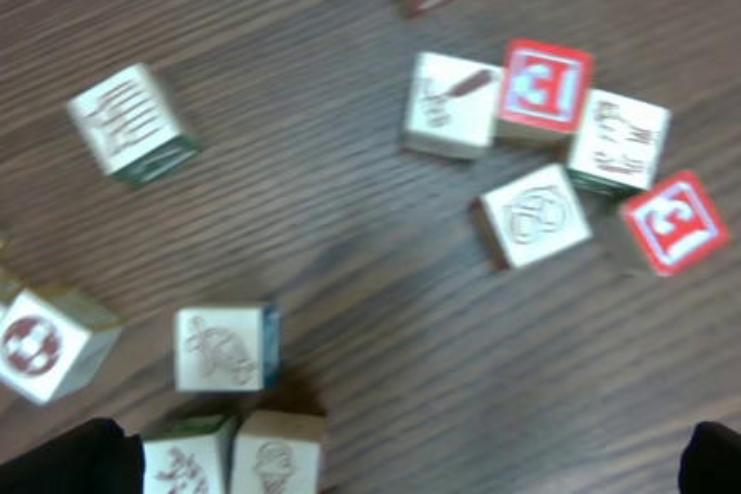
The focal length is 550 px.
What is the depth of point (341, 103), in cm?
22.3
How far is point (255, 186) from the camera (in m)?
0.22
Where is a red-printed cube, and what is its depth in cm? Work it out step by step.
Position in the image: (549, 69)
Edges: (537, 140), (552, 46)
Size in pixels = √((552 - 537)² + (140 - 46)²) = 95 px
Actual size ≈ 3.3 cm
Distance = focal length · actual size / size in pixels = 550 · 3.3 / 95 = 19.1 cm
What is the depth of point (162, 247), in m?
0.22
